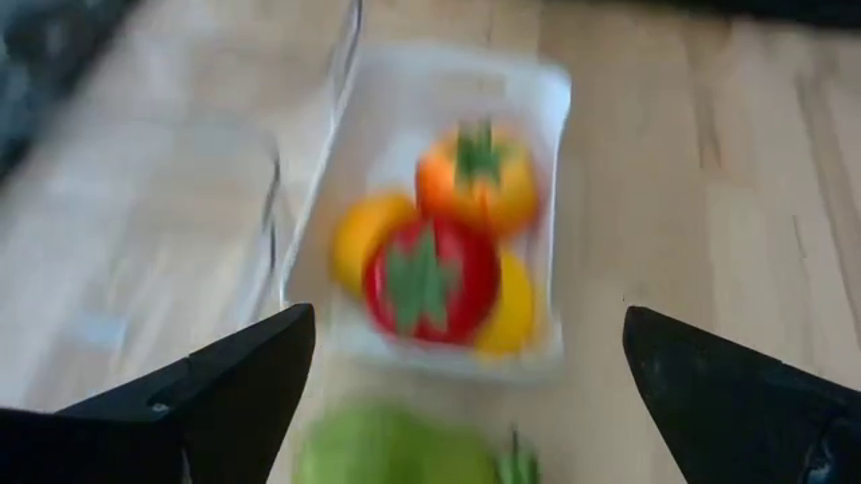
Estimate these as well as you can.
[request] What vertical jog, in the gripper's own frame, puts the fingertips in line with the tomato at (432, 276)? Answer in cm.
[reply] Down: 2.1 centimetres
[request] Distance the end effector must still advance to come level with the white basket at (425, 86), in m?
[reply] 0.232 metres
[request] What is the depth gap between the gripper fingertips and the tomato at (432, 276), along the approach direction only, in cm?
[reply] 7.7 centimetres
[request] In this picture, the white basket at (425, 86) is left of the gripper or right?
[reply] Left
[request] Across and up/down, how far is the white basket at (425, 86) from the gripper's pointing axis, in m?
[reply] Left: 0.017 metres, then up: 0.057 metres
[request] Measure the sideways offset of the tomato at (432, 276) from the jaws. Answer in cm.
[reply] Left: 1.1 centimetres
